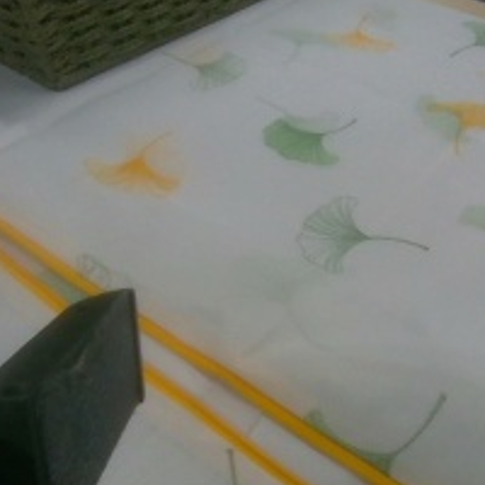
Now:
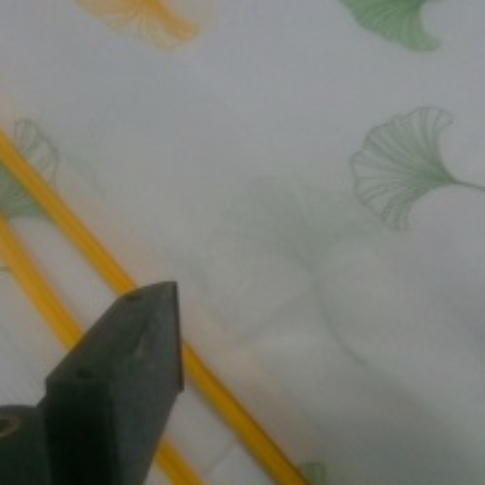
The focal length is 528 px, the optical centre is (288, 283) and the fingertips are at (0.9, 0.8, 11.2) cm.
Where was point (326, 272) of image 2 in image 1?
[295, 304]
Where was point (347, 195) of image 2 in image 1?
[299, 259]
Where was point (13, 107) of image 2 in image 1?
[73, 250]
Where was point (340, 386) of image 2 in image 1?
[319, 367]
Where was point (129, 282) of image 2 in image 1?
[171, 334]
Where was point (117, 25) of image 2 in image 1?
[126, 189]
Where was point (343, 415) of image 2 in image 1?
[324, 383]
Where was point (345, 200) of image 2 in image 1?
[298, 262]
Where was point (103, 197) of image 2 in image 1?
[142, 290]
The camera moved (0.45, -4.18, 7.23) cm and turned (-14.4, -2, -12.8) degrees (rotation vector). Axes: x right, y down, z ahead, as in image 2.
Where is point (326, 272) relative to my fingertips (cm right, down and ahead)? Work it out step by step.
Match in image 1: (295, 304)
Lens distortion: small
With the camera's turn undone = (295, 304) rotated by (14.4, 2, 12.8) degrees = (324, 174)
Parallax in y = 174 - 272 = -98 px
Pixels from centre = 174 - 283 = -109 px
Depth = (focal length * move down - pixels from centre * move ahead) / parallax = (528 * (-4.18) - (-109) * 7.23) / (-98) = (-2207.04 - (-788.07)) / (-98) = -1418.97 / (-98) = 14.5 cm
Right of the camera = (x - centre x) * depth / focal length = (326 - 288) * 14.5 / 528 = 1.0 cm
Down from the camera = (y - centre y) * depth / focal length = (272 - 283) * 14.5 / 528 = -0.3 cm
From the fingertips = (right, down, depth) - fingertips = (1.0, -0.3, 14.5) - (0.9, 0.8, 11.2) = (0.1, -1.1, 3.3) cm
Between the fingers? no
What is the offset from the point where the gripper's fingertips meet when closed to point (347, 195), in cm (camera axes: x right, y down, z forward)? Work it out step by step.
Match in image 1: (299, 259)
Lens distortion: small
With the camera's turn undone = (299, 259) rotated by (14.4, 2, 12.8) degrees = (339, 128)
Parallax in y = 128 - 195 = -67 px
Pixels from centre = 128 - 283 = -155 px
Depth = (focal length * move down - pixels from centre * move ahead) / parallax = (528 * (-4.18) - (-155) * 7.23) / (-67) = (-2207.04 - (-1120.65)) / (-67) = -1086.39 / (-67) = 16.2 cm
Right of the camera = (x - centre x) * depth / focal length = (347 - 288) * 16.2 / 528 = 1.8 cm
Down from the camera = (y - centre y) * depth / focal length = (195 - 283) * 16.2 / 528 = -2.7 cm
From the fingertips = (right, down, depth) - fingertips = (1.8, -2.7, 16.2) - (0.9, 0.8, 11.2) = (0.9, -3.5, 5.0) cm
Between the fingers? no
